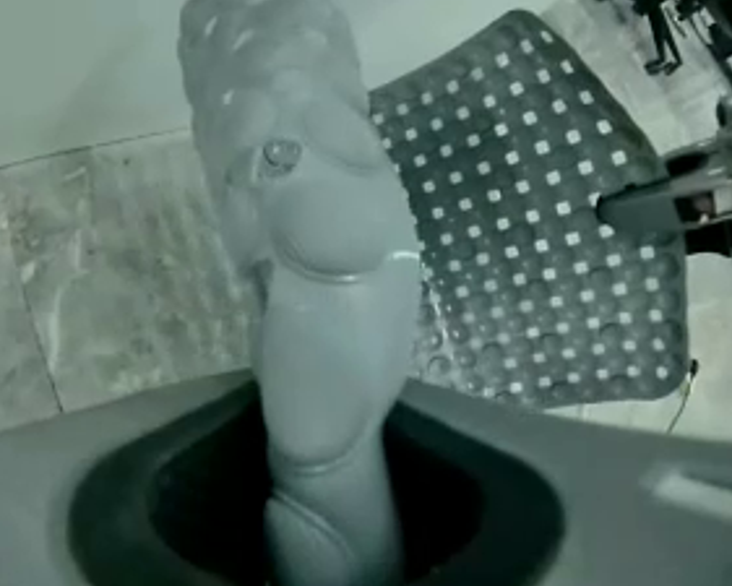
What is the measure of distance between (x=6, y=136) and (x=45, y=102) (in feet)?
0.20

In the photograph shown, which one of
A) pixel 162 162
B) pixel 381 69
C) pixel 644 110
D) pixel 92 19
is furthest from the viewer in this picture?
pixel 644 110

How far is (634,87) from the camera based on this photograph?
3.793 feet

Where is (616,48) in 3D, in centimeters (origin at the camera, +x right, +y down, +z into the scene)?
(96.5, -82.1, 116.3)

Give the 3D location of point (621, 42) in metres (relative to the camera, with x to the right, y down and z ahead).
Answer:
(1.045, -0.886, 1.219)

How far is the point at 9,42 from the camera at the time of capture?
0.16 meters

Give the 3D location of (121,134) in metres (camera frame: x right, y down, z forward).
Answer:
(-0.257, -0.156, 0.337)

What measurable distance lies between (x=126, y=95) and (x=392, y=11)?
0.953ft

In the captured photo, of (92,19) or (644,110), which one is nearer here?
(92,19)

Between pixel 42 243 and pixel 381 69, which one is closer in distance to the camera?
pixel 42 243

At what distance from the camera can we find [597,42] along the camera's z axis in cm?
107.5

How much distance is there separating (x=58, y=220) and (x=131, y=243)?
0.08 metres

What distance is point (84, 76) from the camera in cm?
23.5

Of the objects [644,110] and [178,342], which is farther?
[644,110]

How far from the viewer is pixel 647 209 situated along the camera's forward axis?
24.4cm

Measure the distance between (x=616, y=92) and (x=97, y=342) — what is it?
4.666 feet

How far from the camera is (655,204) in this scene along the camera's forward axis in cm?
23.9

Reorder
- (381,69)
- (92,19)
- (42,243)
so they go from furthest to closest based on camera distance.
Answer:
(381,69) → (42,243) → (92,19)

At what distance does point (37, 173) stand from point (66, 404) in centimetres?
23.4

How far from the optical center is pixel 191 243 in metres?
0.38

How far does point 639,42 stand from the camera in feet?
4.51

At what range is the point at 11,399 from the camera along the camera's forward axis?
0.954 ft

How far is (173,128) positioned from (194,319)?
21.2 centimetres
